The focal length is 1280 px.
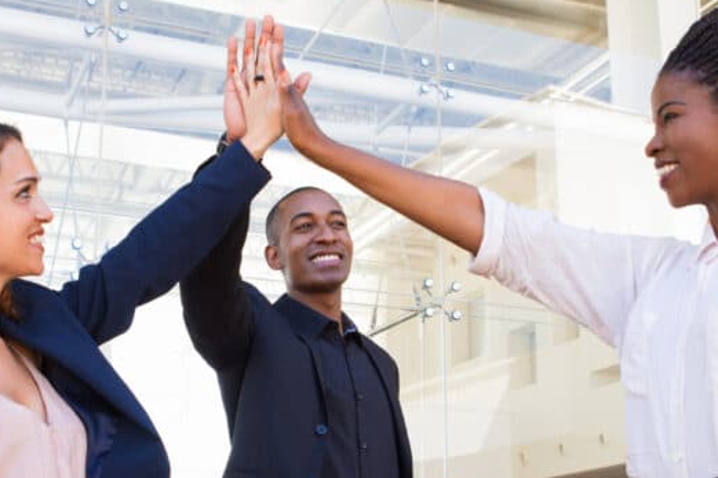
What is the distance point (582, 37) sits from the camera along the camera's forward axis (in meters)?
5.79

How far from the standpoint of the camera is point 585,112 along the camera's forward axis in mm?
5619

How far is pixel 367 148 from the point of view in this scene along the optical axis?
5.10 m

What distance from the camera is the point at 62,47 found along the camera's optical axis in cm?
458

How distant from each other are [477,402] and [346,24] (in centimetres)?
162

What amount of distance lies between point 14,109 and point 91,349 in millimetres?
2980

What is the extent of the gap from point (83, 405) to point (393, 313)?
3228 mm

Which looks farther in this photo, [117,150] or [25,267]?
[117,150]

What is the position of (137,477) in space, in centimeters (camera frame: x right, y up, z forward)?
(-27, -29, 155)

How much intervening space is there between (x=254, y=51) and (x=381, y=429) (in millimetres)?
929

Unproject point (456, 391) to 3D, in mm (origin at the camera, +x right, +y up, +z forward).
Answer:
(371, -579, 4816)

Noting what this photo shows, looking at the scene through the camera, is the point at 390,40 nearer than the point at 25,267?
No

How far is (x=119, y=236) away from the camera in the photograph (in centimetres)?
433

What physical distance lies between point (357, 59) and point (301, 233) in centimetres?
255

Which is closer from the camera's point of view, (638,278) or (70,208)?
(638,278)

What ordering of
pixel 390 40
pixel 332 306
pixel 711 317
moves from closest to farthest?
pixel 711 317 < pixel 332 306 < pixel 390 40

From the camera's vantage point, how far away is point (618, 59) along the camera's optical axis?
5820 millimetres

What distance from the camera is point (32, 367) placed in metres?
1.59

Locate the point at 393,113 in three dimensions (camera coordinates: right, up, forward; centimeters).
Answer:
(14, 50, 517)

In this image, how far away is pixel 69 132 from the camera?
4449 mm

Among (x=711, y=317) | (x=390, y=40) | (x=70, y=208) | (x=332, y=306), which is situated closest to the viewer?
(x=711, y=317)

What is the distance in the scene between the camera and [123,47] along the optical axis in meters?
4.67

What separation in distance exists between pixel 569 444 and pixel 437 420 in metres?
0.69
